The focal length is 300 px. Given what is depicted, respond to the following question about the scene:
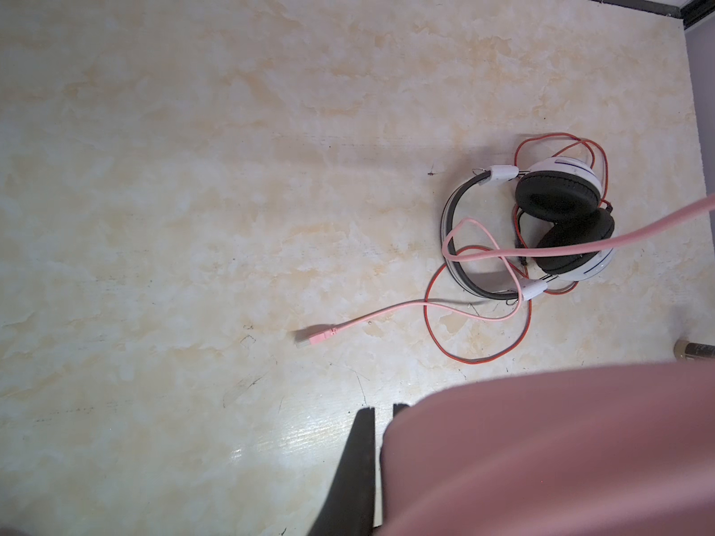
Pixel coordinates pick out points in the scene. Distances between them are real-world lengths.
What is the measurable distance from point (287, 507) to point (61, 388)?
258mm

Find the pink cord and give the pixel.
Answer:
[411, 304]

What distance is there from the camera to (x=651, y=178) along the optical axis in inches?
19.15

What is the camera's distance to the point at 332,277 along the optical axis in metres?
0.376

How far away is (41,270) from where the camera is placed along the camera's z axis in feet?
1.060

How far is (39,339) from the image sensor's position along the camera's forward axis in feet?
1.055

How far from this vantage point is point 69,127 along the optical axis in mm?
330

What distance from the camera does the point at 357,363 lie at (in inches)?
14.91

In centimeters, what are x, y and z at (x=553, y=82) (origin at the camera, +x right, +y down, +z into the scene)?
(32.0, -28.3, 45.3)

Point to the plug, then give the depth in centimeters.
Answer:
[313,338], 36.9 centimeters

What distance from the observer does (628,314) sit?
0.464m

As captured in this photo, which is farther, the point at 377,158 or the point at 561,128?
the point at 561,128

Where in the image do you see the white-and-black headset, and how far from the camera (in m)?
(554, 197), 0.362 m

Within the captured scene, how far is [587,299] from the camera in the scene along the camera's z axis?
0.449 m

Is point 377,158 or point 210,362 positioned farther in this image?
point 377,158

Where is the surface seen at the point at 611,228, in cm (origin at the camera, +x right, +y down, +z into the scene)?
(31.4, -4.5, 34.4)

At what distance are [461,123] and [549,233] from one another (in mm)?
197

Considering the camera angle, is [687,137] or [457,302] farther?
[687,137]

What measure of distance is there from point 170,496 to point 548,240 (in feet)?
1.762

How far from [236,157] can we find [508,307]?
40.7 cm
